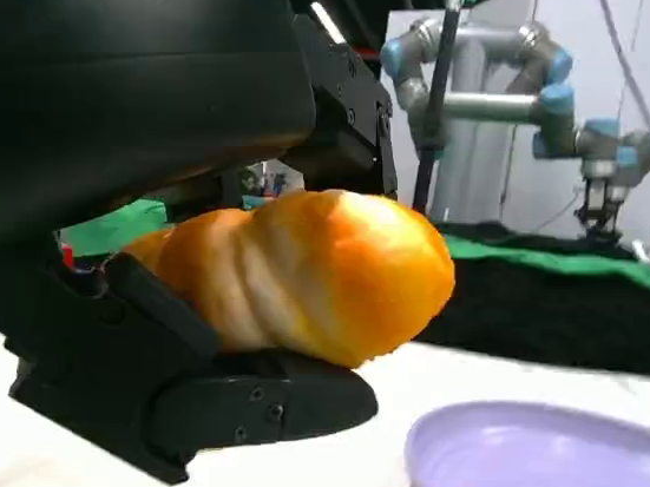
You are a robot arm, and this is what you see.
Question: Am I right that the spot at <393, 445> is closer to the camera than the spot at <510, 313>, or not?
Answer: Yep

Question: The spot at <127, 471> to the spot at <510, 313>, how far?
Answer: Approximately 65.3 centimetres

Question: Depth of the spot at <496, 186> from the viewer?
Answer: Approximately 204.5 centimetres

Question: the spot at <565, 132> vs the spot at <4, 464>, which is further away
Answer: The spot at <565, 132>

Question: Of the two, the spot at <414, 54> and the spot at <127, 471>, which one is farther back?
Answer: The spot at <414, 54>

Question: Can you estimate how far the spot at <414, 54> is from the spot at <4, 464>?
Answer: Approximately 165.6 centimetres

